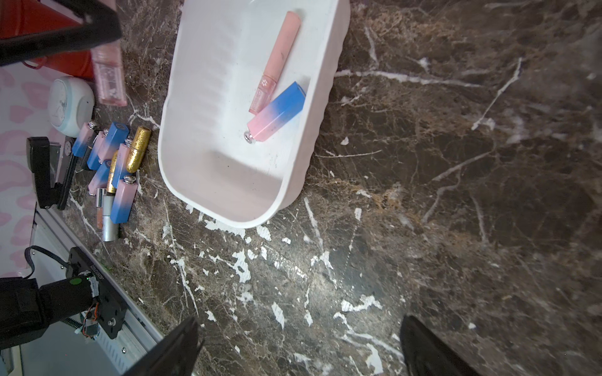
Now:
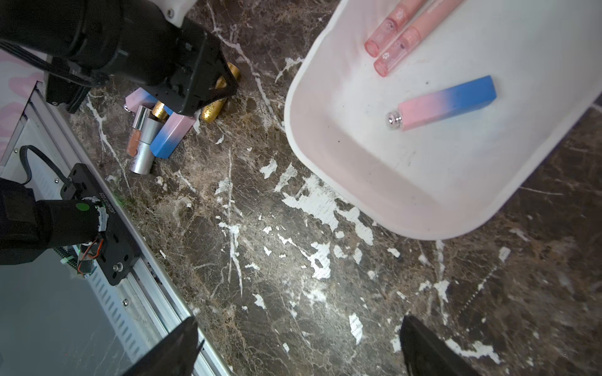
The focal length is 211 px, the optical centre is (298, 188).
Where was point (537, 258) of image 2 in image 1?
[381, 209]
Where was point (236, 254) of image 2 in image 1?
[187, 282]
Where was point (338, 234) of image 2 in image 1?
[247, 240]
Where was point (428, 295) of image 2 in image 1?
[318, 268]
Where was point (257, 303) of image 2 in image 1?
[209, 318]
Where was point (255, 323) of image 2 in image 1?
[212, 336]
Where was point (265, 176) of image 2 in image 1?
[190, 211]
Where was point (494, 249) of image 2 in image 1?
[350, 212]
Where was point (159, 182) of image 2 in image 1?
[126, 243]
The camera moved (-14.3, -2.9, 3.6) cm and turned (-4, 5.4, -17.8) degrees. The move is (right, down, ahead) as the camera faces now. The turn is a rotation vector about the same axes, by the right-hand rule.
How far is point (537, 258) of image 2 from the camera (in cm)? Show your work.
In image 1: (381, 209)
Lens distortion: small
With the camera's turn undone = (381, 209) rotated by (4, -5.4, 17.8) degrees = (351, 214)
Parallax in x = 351 − 537 = -186 px
Pixels from centre = 351 − 298 = 53 px
Depth = (focal length × move right − pixels from centre × move ahead) ÷ parallax = (211 × (-14.3) − 53 × 3.6) ÷ (-186) = (-3017.3 − 190.8) ÷ (-186) = -3208.1 ÷ (-186) = 17.2 cm
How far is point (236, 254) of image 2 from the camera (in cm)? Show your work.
In image 1: (187, 282)
Lens distortion: small, but non-square pixels can throw off triangulation
Estimated depth ≈ 26.2 cm
